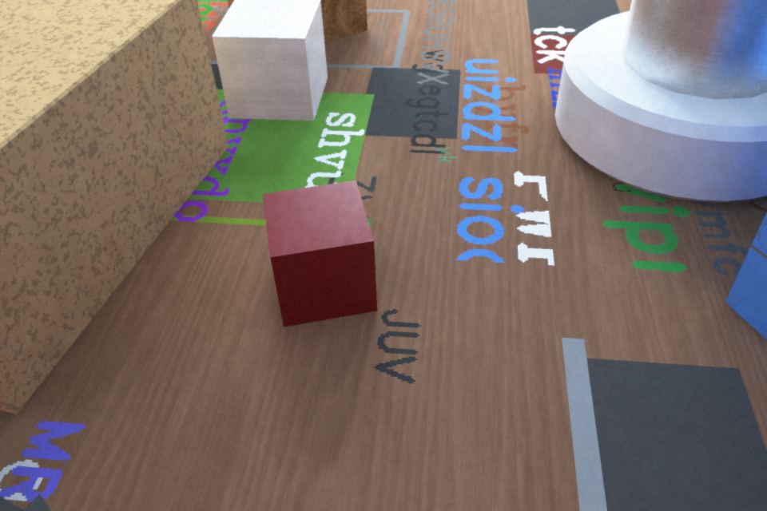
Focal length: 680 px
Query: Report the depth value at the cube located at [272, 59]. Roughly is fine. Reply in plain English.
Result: The cube located at [272, 59] sits 12 inches from the camera.
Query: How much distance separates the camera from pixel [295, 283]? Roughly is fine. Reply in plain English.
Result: Measured from the camera, pixel [295, 283] is 9 inches away.
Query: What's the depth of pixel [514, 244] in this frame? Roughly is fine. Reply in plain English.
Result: Seen from the camera, pixel [514, 244] lies at a depth of 10 inches.
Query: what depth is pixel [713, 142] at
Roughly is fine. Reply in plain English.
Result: Measured from the camera, pixel [713, 142] is 10 inches away.
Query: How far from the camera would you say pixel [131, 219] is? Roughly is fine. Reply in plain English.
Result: By my estimate, pixel [131, 219] is 10 inches from the camera.
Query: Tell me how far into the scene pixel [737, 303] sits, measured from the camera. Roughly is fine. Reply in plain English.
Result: The camera sees pixel [737, 303] at a depth of 9 inches.
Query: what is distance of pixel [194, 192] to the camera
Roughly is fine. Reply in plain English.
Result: Along the camera's viewing axis, pixel [194, 192] is 11 inches out.
